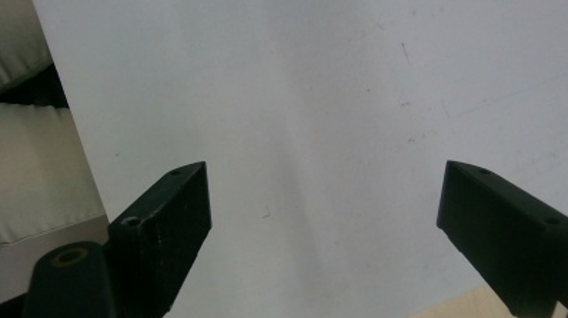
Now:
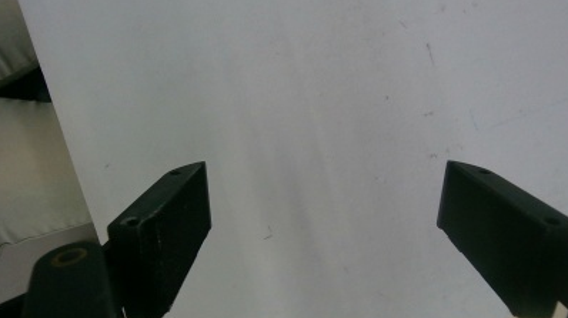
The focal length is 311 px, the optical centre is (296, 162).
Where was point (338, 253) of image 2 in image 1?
[330, 229]
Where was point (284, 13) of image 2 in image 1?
[277, 17]
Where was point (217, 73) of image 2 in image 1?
[217, 69]
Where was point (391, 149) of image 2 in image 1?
[374, 134]
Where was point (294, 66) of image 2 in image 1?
[286, 63]
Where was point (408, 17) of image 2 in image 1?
[385, 20]
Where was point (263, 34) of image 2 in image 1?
[258, 35]
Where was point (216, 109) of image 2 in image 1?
[217, 101]
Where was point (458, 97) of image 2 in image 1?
[431, 89]
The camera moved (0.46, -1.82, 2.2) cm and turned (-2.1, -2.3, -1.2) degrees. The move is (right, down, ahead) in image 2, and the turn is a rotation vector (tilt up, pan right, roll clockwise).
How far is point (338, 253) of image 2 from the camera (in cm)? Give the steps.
Match in image 1: (330, 229)
Lens distortion: small
Without the rotation = (330, 229) rotated by (2.1, 2.3, 1.2) degrees = (341, 218)
Disparity in y = 218 − 253 = -35 px
Pixels from centre = 218 − 162 = 56 px
Depth = (focal length × move down − pixels from centre × move ahead) / disparity = (311 × (-1.82) − 56 × 2.2) / (-35) = (-566.02 − 123.2) / (-35) = -689.22 / (-35) = 19.7 cm
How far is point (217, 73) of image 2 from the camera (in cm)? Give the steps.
Match in image 1: (217, 69)
Lens distortion: small
Without the rotation = (217, 69) rotated by (2.1, 2.3, 1.2) degrees = (231, 56)
Disparity in y = 56 − 73 = -17 px
Pixels from centre = 56 − 162 = -106 px
Depth = (focal length × move down − pixels from centre × move ahead) / disparity = (311 × (-1.82) − (-106) × 2.2) / (-17) = (-566.02 − (-233.2)) / (-17) = -332.82 / (-17) = 19.6 cm
